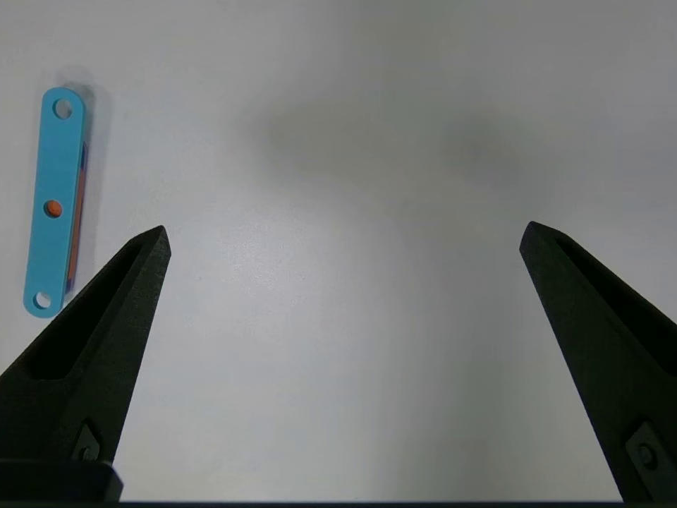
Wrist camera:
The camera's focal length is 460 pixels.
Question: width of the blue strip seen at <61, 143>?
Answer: 2.2 centimetres

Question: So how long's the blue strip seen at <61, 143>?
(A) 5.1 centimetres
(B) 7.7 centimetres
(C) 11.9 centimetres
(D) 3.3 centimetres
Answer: C

